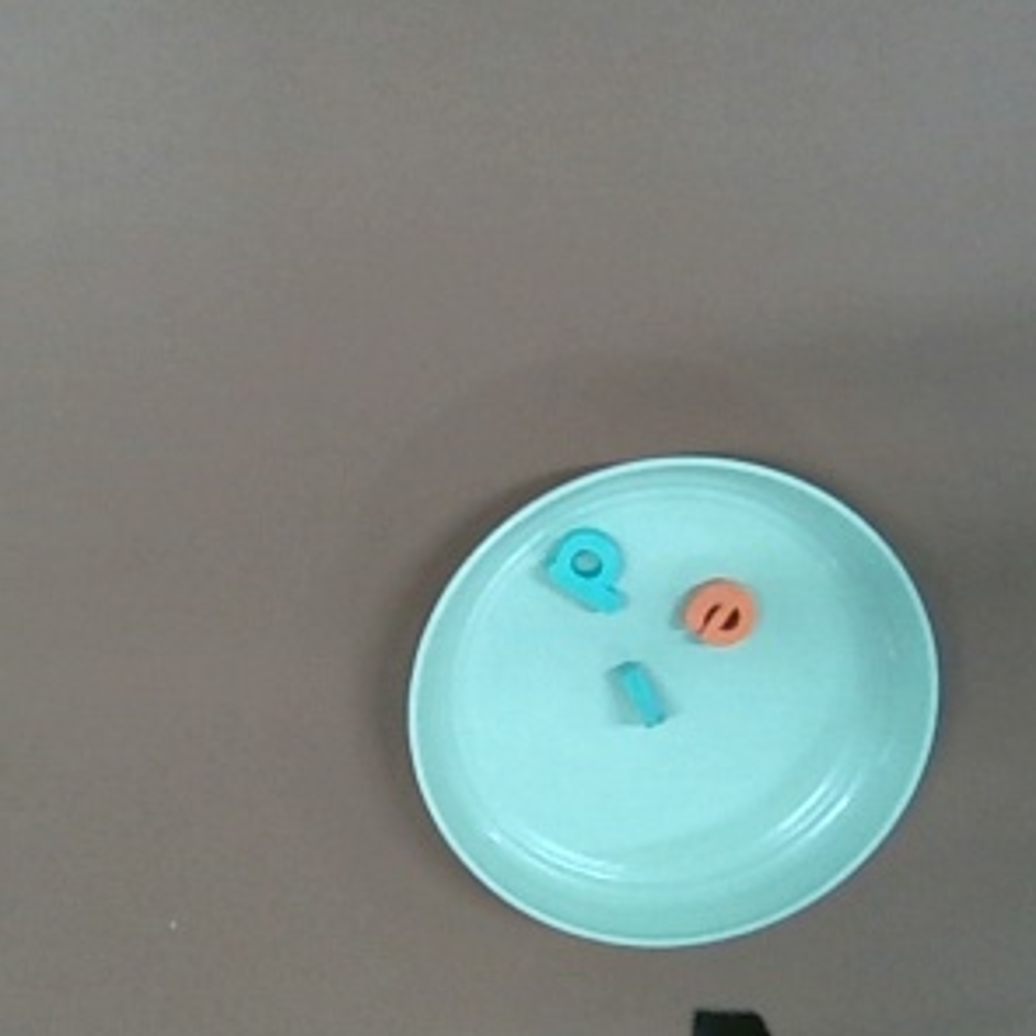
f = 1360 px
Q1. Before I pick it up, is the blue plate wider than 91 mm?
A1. yes

